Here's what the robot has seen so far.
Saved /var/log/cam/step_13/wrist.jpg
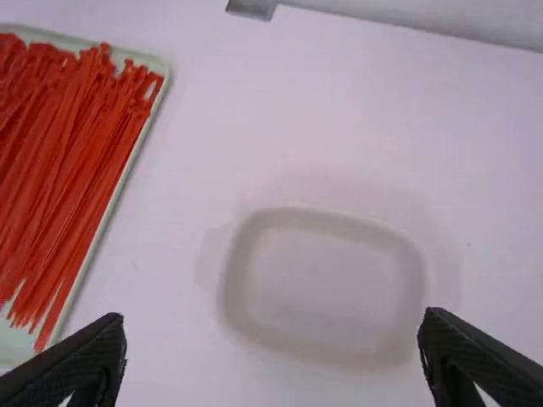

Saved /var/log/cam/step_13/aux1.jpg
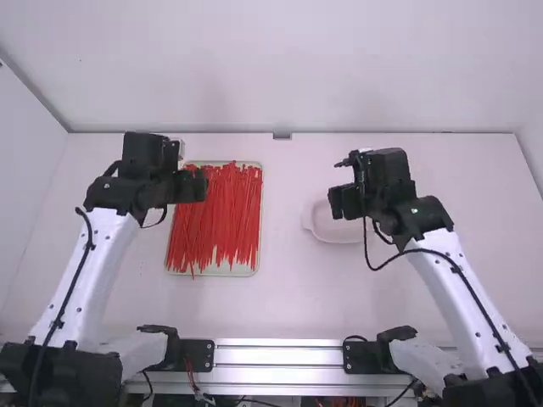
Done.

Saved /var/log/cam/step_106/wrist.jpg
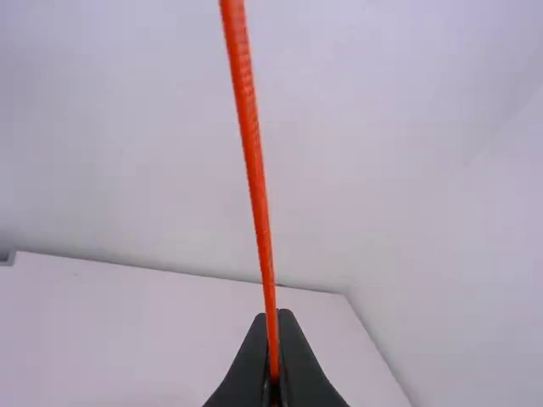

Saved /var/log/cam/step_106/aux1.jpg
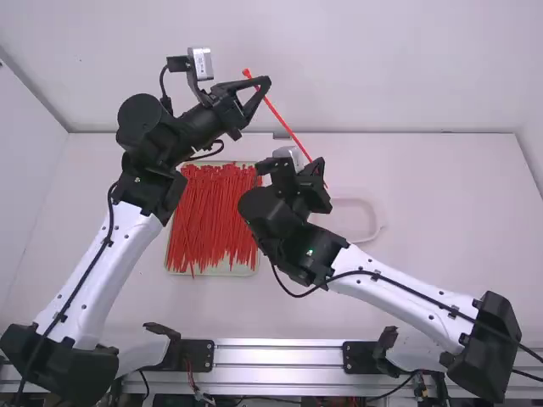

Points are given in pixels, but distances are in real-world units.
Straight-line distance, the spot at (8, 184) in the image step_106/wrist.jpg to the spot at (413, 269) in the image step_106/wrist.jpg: 82.0 cm.
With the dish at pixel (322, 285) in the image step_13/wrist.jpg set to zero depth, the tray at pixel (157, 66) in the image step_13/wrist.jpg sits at 8.1 cm.
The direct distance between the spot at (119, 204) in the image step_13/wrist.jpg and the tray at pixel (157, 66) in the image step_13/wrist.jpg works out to 18.3 cm.
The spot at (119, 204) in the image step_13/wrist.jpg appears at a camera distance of 37.2 cm.
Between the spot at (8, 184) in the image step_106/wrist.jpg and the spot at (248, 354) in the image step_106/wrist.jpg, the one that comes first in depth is the spot at (248, 354) in the image step_106/wrist.jpg.
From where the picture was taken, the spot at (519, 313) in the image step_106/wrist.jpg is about 63.8 cm away.
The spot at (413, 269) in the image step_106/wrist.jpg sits 82.1 cm from the camera.
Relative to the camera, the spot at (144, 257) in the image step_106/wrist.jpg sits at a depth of 60.9 cm.
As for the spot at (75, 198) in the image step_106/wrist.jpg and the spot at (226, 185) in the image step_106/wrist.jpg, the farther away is the spot at (226, 185) in the image step_106/wrist.jpg.
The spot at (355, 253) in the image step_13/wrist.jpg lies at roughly 34.4 cm from the camera.
